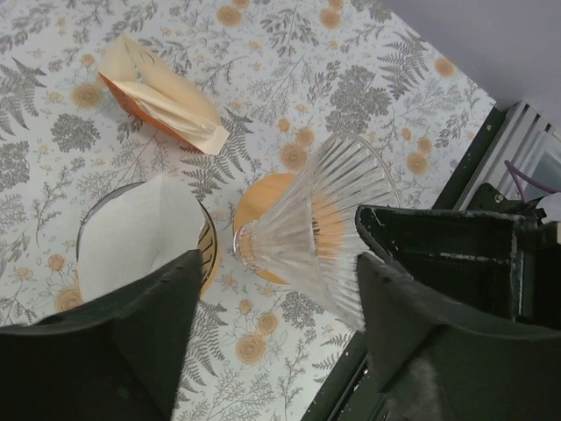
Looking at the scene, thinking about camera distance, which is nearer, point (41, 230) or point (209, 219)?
point (209, 219)

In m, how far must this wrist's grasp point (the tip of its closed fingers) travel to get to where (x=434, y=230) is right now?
0.094

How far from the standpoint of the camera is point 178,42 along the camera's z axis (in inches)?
21.19

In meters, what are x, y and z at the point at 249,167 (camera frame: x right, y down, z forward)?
(-0.049, -0.070, 0.522)

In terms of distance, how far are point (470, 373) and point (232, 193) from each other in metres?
0.466

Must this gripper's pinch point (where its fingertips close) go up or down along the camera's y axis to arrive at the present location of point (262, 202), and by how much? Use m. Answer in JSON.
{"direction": "up", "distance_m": 0.032}

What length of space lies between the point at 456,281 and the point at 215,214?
371mm

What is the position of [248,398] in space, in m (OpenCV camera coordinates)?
(-0.044, 0.248, 0.455)

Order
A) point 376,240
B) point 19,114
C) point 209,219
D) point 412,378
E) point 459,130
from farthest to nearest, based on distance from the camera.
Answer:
1. point 459,130
2. point 19,114
3. point 209,219
4. point 376,240
5. point 412,378

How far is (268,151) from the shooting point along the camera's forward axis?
1.755 feet

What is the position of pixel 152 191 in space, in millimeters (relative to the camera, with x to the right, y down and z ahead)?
(-107, -18, 281)

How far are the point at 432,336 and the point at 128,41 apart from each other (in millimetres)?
443

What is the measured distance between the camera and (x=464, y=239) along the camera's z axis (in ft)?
0.592

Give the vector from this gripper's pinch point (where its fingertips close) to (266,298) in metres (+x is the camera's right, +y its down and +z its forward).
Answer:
(-0.020, 0.102, 0.338)

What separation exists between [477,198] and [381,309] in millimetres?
582

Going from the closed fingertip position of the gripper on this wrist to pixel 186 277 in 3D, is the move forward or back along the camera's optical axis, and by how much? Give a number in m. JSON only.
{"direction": "back", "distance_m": 0.028}

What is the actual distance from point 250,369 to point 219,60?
0.469 m

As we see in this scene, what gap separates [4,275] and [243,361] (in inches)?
12.61

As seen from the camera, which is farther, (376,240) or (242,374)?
(242,374)

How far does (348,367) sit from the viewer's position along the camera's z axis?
496 millimetres

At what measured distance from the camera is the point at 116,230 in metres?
0.271

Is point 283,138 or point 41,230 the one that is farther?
point 283,138

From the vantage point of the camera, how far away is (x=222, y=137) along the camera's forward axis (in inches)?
20.48

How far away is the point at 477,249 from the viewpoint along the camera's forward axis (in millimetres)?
177

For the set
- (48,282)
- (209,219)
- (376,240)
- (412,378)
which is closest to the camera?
(412,378)

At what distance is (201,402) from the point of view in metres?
0.441

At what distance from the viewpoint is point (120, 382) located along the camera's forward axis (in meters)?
0.073
